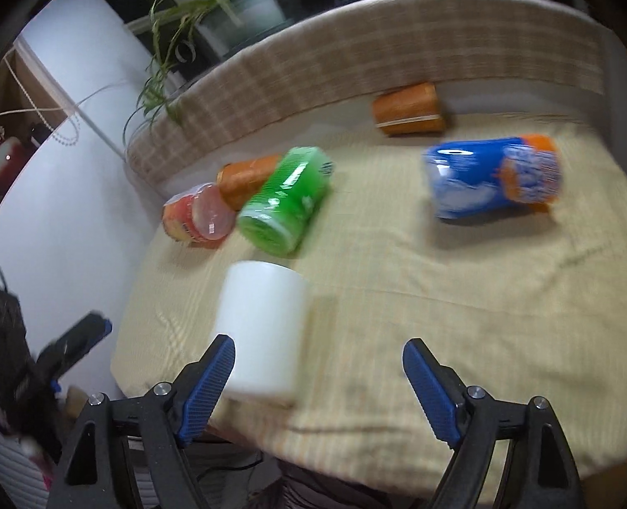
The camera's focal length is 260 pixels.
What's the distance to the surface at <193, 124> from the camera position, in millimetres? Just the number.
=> 384
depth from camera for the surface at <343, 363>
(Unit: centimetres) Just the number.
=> 18.3
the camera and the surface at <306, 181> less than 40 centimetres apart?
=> yes
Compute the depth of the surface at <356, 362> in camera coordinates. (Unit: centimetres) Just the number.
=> 17.9
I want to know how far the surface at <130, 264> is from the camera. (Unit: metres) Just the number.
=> 0.507
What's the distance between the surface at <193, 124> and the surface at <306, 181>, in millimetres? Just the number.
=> 292
